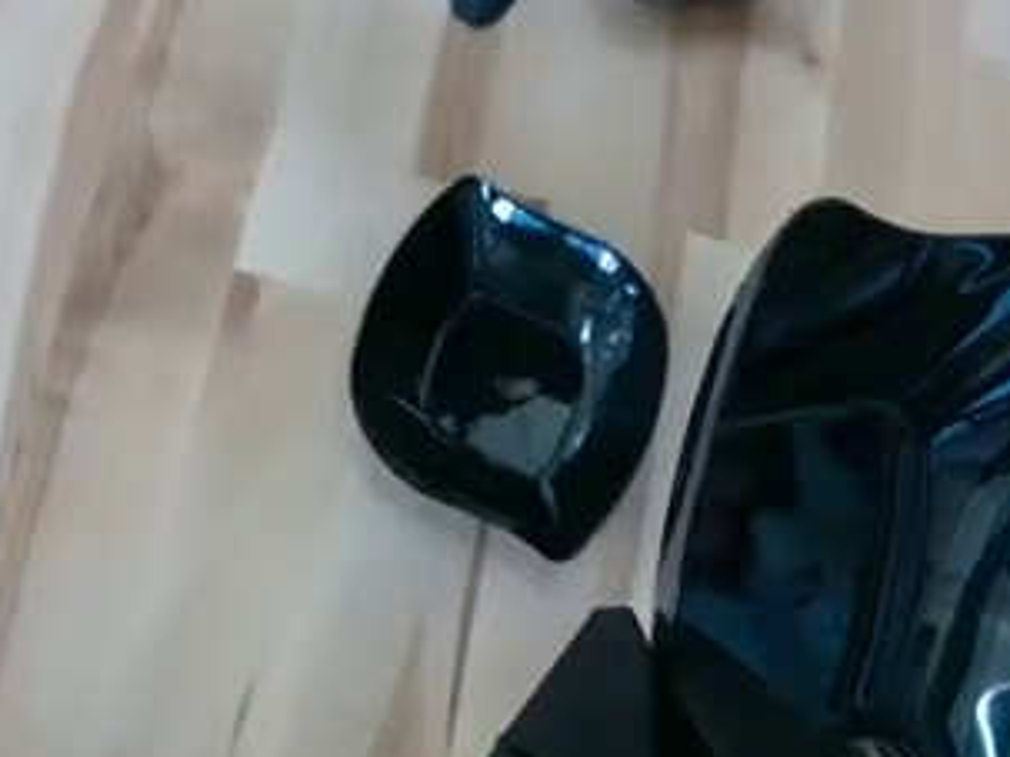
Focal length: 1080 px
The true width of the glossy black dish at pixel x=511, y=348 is 3.3 inches.
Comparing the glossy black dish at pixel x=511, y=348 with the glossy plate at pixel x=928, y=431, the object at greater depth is the glossy black dish.
